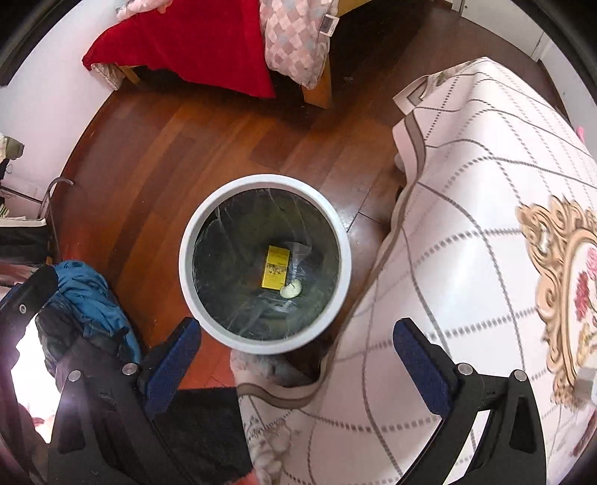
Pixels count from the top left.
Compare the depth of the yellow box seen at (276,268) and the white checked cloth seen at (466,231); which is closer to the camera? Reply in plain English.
The white checked cloth is nearer.
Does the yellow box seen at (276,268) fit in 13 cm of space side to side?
Yes
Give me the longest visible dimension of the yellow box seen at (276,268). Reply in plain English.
I make the yellow box seen at (276,268) about 9.9 cm.
